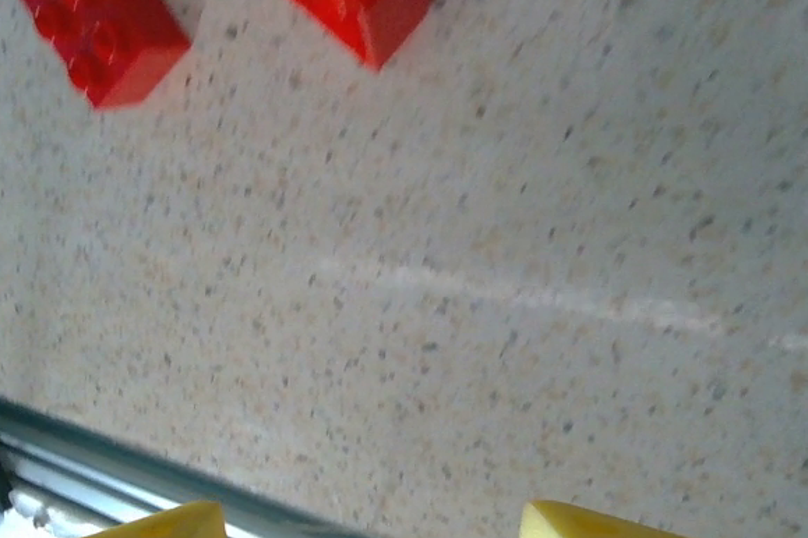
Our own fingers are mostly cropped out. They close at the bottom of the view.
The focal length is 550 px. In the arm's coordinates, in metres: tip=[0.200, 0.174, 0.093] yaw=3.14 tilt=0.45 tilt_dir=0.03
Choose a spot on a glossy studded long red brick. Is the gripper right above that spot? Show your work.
Glossy studded long red brick: pixel (117, 39)
Where the gripper would land: (495, 322)
Gap right in the image ≈ -0.105 m
Gap up in the image ≈ 0.077 m
Image right, in the arm's axes = (cos(yaw), sin(yaw)) = (cos(3.14), sin(3.14)) = (-1.000, 0.002)
Image up, in the arm's axes = (-sin(yaw), cos(yaw)) = (-0.002, -1.000)
Move = gap right × image right + gap up × image up = -0.105 × (-1.000, 0.002) + 0.077 × (-0.002, -1.000) = (0.105, -0.077) m
New position = tip + move = (0.200, 0.174) + (0.105, -0.077) = (0.305, 0.097) m
Distance to move = √(0.105² + (-0.077)²) = 0.130 m
Lined up (within 0.02 m)? 0.130 ≥ 0.02, so no
